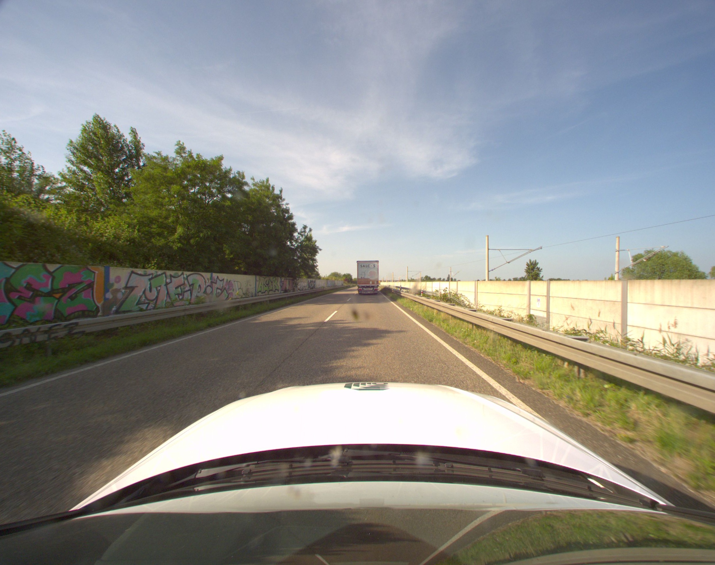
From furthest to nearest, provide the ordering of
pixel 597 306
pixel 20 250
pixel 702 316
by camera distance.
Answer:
pixel 597 306
pixel 702 316
pixel 20 250

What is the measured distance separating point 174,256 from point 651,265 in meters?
70.9

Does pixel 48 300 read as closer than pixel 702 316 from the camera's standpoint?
Yes

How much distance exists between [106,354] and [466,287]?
25.9m

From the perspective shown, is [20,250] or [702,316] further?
[702,316]

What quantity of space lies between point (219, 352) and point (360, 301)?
605 inches

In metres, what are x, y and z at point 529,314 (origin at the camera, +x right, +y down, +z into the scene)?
(11.85, 2.33, 18.95)

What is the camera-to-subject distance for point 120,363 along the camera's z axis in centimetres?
515

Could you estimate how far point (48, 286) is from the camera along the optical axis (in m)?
7.41

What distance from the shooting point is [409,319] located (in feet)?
35.2

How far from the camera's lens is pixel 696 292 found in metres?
9.47

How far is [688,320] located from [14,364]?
18.5 meters

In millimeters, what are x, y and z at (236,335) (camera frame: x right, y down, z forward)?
(-3688, 1565, 7823)

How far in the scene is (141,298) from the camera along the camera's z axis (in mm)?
10498

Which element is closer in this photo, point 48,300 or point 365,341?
point 365,341

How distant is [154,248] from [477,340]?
17.7 metres

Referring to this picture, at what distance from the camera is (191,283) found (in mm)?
13458

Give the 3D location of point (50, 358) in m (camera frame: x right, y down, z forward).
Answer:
(-5.79, 1.42, 4.97)

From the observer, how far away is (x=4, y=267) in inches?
255

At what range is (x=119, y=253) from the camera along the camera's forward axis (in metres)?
12.9

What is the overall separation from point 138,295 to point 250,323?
176 inches

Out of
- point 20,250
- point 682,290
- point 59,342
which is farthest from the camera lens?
point 682,290

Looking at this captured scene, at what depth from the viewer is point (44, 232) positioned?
29.0ft
